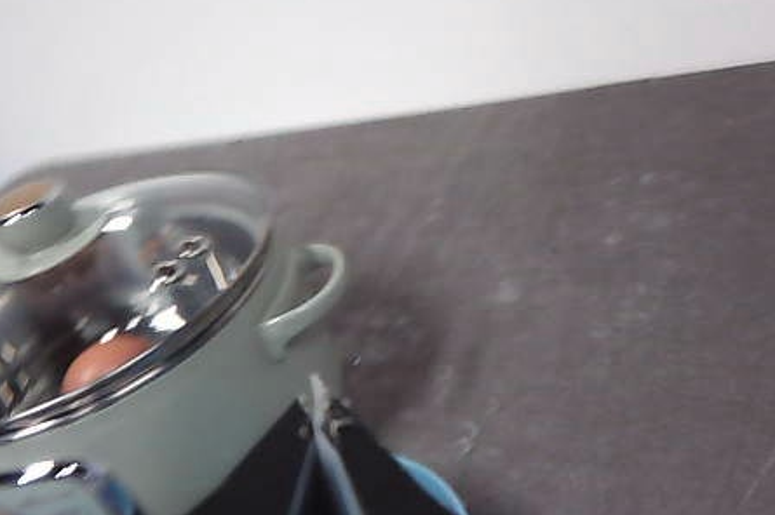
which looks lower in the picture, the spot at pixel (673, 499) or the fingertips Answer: the spot at pixel (673, 499)
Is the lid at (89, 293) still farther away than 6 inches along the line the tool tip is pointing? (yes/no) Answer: yes
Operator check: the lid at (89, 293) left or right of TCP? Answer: left
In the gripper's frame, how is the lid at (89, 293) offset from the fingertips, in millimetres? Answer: 152 millimetres to the left; 134 millimetres down; 367 millimetres forward
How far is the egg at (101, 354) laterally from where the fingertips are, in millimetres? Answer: 128 millimetres to the left
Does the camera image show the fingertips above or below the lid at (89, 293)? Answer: below
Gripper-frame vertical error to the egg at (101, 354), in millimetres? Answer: 146 millimetres down
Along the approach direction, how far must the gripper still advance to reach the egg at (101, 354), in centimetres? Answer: 30.2 centimetres
